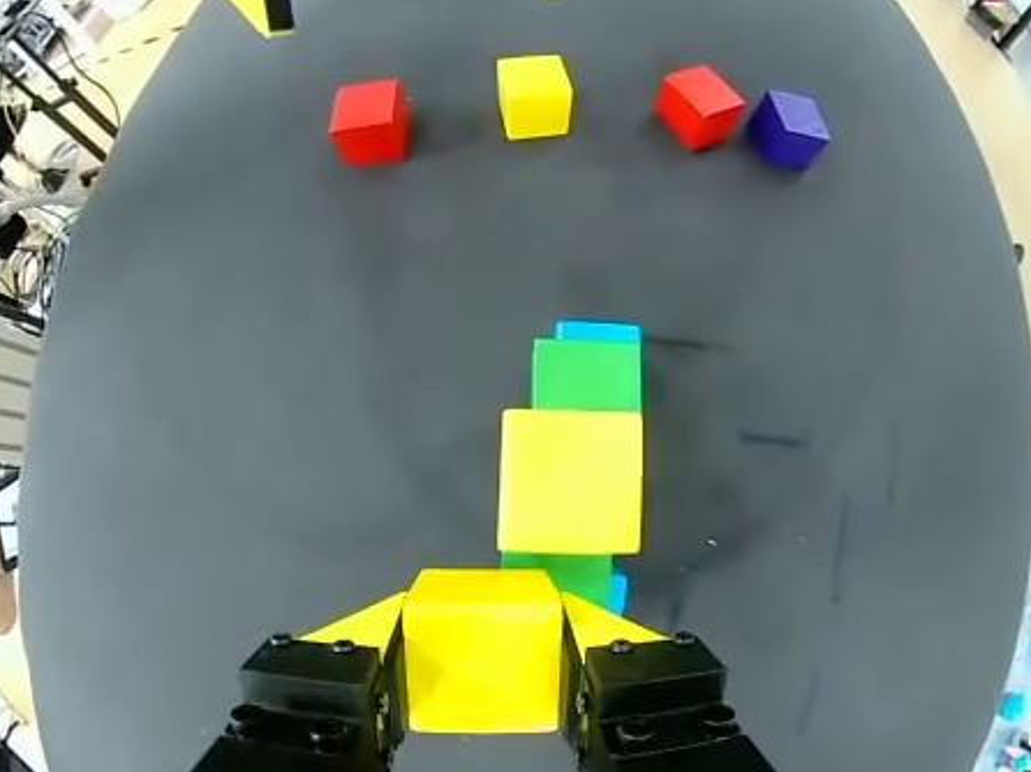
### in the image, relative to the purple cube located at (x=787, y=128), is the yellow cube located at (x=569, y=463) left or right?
left

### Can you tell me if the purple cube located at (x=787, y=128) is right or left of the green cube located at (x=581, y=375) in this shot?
right

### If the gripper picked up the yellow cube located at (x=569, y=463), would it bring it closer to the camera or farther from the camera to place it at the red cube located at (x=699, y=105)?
farther

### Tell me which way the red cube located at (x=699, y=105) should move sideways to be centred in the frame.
left

